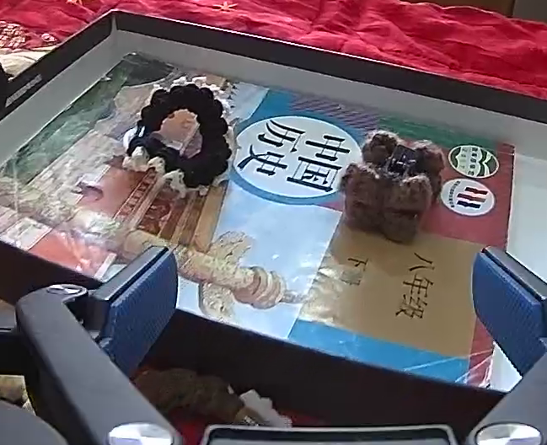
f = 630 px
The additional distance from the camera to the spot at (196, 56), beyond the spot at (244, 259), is 11 centimetres.
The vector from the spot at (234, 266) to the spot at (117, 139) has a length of 12 centimetres.
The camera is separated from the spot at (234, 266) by 28 centimetres.
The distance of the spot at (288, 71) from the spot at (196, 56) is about 6 centimetres.
